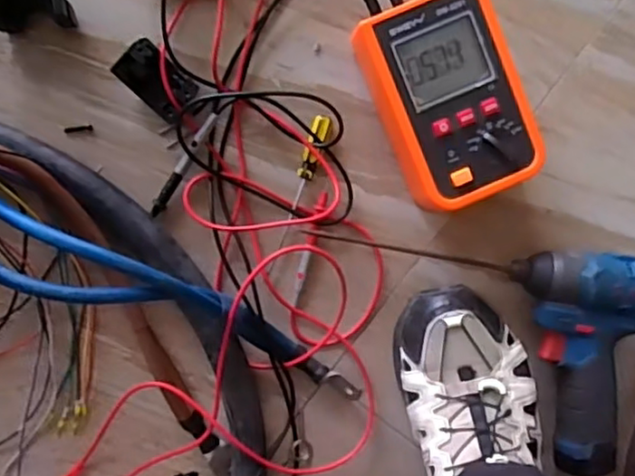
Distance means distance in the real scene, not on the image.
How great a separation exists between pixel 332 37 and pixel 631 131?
27.7 cm

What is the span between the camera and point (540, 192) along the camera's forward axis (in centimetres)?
57.0

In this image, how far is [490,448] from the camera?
478mm

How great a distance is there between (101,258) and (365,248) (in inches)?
8.66

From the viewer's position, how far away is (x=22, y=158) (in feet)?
1.598

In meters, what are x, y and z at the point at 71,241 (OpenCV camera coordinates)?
(-0.172, 0.003, 0.449)

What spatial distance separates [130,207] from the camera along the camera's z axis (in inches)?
20.21

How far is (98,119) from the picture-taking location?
536 mm

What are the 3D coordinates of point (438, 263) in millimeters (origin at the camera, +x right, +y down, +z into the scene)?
(106, 23, 558)

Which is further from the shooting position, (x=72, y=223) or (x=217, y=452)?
(x=217, y=452)

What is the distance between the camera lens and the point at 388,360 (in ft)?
1.842

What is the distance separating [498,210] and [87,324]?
36.7 centimetres

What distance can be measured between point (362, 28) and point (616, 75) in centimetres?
24.2

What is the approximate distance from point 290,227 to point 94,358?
203 millimetres

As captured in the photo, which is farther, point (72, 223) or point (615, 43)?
point (615, 43)

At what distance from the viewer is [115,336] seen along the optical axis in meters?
0.548

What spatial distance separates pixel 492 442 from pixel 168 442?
275 millimetres

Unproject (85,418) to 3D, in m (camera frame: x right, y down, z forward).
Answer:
(-0.202, 0.158, 0.552)

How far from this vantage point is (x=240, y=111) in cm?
54.0

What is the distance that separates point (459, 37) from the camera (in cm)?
49.6
